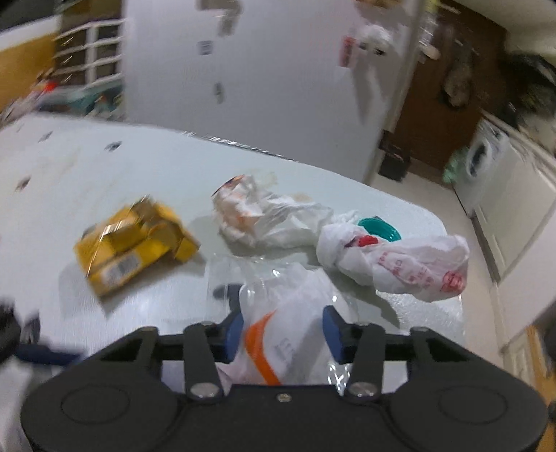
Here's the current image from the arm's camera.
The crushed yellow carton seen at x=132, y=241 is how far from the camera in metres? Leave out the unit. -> 0.190
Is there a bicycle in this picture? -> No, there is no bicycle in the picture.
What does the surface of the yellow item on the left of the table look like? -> It is crinkled and shiny, with a pale printed patch on it.
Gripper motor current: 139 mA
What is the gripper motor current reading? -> 139 mA
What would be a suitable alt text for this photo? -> A dark robot gripper in front of a white table scattered with crumpled wrappers.
